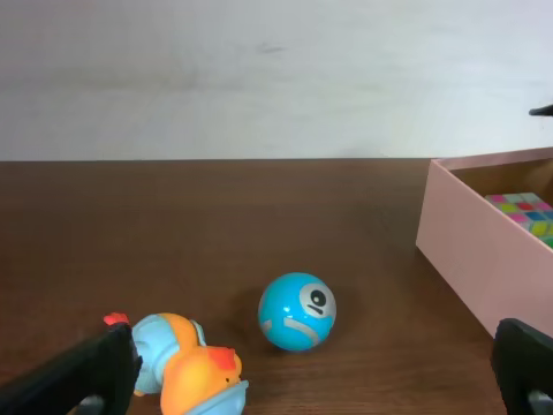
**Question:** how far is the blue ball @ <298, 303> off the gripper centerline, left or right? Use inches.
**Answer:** left: 0.5

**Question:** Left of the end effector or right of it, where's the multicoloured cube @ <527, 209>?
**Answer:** right

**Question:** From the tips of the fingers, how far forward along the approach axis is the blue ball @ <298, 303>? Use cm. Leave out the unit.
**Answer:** 13.4

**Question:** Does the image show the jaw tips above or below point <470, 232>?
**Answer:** below

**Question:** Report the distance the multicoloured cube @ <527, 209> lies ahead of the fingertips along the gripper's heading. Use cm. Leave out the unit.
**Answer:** 25.5

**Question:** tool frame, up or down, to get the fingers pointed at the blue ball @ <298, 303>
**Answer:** down

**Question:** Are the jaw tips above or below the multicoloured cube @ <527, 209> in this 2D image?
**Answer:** below

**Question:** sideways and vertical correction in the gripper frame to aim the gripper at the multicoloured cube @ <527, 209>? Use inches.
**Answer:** right: 8.0; down: 3.5

